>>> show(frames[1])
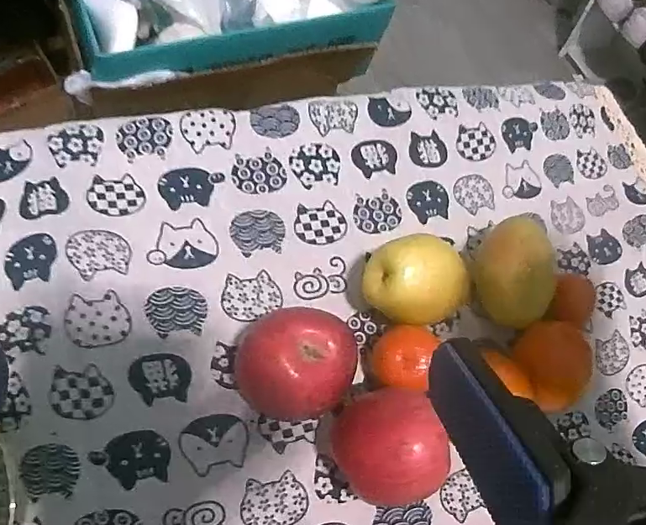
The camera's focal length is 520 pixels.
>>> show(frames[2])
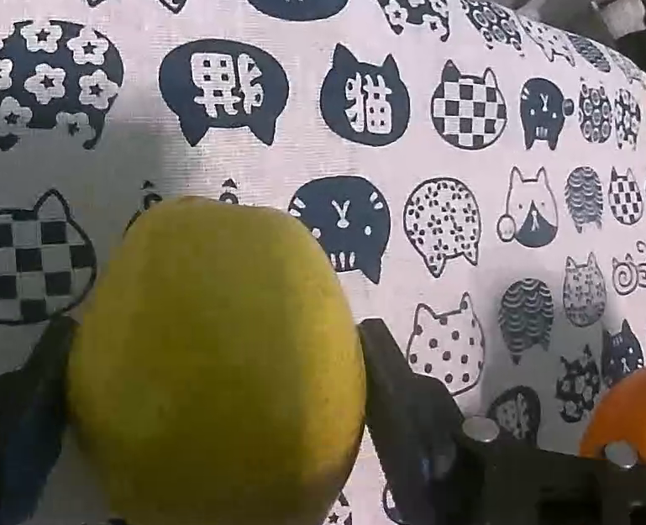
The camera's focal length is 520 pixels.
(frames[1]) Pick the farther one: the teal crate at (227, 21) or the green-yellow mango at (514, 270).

the teal crate

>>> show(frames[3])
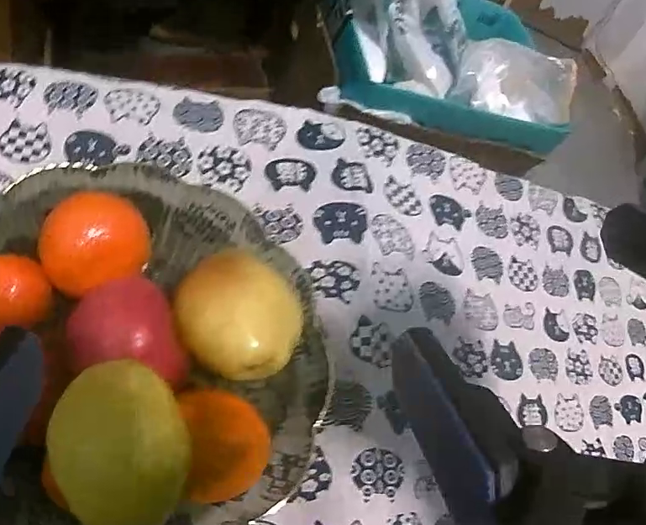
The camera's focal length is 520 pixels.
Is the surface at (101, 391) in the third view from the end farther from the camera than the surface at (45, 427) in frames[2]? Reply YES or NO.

YES

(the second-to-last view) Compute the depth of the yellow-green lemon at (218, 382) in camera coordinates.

8.4 centimetres

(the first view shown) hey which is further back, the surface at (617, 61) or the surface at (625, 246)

the surface at (617, 61)

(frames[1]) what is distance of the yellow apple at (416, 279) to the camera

32.1 centimetres

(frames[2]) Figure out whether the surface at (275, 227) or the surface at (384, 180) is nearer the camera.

the surface at (275, 227)

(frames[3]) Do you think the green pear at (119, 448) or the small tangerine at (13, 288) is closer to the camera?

the green pear

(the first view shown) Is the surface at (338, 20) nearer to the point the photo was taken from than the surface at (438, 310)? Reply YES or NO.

NO

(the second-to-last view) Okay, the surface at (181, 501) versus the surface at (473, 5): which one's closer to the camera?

the surface at (181, 501)

